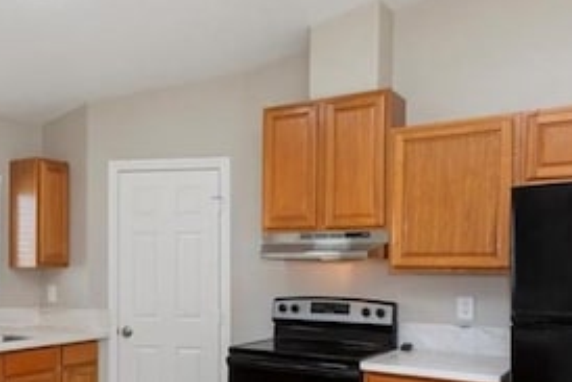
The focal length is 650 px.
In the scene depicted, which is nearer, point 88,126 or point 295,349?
point 295,349

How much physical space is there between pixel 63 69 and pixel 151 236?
1171mm

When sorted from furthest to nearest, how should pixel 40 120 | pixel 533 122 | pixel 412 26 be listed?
pixel 40 120, pixel 412 26, pixel 533 122

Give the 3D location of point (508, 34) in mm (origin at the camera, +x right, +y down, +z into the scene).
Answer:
(1056, -747, 3583)

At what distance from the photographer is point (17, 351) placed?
136 inches

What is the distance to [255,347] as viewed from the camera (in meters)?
3.45

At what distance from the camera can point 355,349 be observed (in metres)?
3.38

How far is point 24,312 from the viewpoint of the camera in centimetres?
424

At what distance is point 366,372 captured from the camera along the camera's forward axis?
306cm

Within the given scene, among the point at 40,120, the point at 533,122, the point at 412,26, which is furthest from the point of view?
the point at 40,120

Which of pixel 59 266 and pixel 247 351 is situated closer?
pixel 247 351

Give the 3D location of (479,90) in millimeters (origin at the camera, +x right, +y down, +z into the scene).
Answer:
(939, -483, 3607)

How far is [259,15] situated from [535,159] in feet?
5.02

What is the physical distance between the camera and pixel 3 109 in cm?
418

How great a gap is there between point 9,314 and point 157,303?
3.47 ft

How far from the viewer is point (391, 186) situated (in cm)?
334

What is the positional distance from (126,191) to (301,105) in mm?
1359

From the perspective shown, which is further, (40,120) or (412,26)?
(40,120)

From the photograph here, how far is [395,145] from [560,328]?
1.18m

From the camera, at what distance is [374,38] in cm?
362

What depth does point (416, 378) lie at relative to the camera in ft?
9.69

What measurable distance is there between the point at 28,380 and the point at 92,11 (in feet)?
6.82

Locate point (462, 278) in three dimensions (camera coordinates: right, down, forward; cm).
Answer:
(87, 46, 349)
